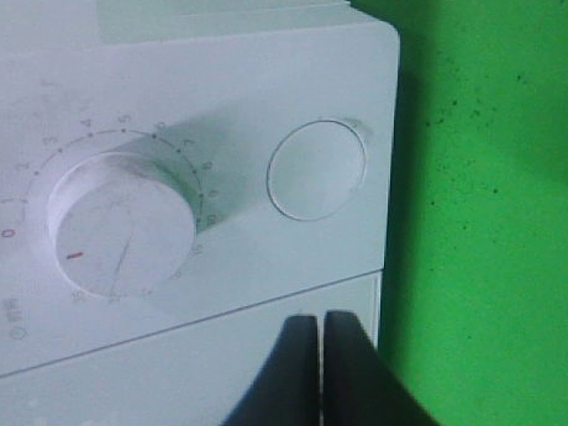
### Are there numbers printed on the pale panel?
Yes, there are.

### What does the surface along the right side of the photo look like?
It is a plain, bright green surface.

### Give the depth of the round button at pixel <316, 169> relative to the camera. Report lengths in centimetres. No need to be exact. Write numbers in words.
Twenty centimetres.

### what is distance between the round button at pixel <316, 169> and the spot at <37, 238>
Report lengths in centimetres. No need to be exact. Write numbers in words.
Eight centimetres.

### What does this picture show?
A close view of a whitish panel with a round knob ringed by numbers and a flat circular button, beside a green surface, with dark gripper jaws at the bottom edge.

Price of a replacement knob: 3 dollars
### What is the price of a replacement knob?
3 dollars

